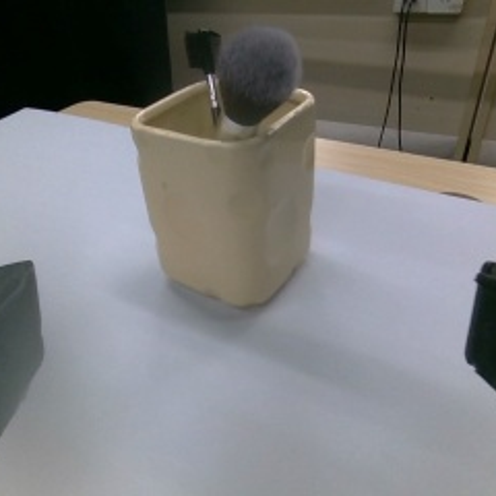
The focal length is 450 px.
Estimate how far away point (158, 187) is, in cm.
24.1
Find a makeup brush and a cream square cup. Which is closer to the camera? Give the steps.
Makeup brush: pixel (259, 56), depth ≈ 16.9 cm
Cream square cup: pixel (226, 189), depth ≈ 21.2 cm
Comparison: 16.9 < 21.2
Closer: makeup brush
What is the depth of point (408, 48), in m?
1.273
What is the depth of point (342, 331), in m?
0.247
